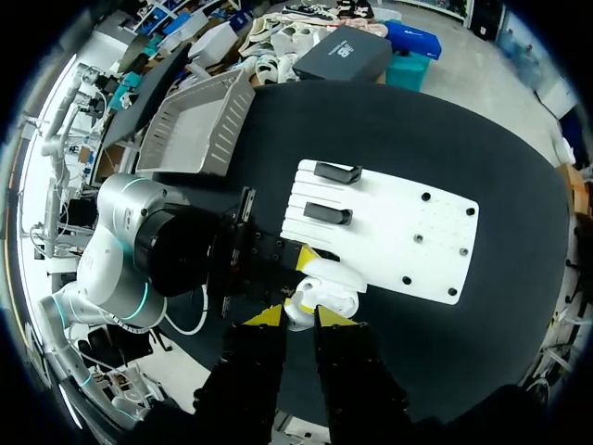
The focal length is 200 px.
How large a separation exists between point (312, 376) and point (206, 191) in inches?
16.72

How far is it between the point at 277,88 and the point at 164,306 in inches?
18.99

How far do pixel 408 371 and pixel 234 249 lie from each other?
0.330 metres

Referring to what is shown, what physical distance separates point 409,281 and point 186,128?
0.630 m

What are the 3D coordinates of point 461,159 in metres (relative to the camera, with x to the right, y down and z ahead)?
(0.261, -0.118, 0.219)

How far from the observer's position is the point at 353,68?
1.352 feet

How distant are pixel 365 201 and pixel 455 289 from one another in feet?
0.625

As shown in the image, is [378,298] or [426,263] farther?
[378,298]

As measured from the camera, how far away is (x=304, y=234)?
11.52 inches

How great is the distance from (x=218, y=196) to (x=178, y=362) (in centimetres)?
214.8

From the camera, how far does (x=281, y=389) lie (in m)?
0.300

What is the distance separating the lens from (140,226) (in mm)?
113

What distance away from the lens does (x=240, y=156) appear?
352 millimetres

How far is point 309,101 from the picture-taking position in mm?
312

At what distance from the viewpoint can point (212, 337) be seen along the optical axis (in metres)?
0.360

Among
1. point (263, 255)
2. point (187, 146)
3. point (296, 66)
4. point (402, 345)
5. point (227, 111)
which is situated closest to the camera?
point (263, 255)

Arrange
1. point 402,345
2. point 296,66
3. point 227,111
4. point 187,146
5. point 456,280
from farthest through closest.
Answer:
point 296,66 → point 187,146 → point 227,111 → point 402,345 → point 456,280

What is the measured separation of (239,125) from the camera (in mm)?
348

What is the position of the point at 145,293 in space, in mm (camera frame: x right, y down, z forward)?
(-233, 91, 216)

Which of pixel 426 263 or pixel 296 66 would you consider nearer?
pixel 426 263

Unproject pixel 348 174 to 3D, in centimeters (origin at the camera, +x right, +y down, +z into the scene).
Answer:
(6.7, -8.1, 25.7)

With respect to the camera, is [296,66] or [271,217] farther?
[296,66]

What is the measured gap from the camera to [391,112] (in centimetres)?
26.1
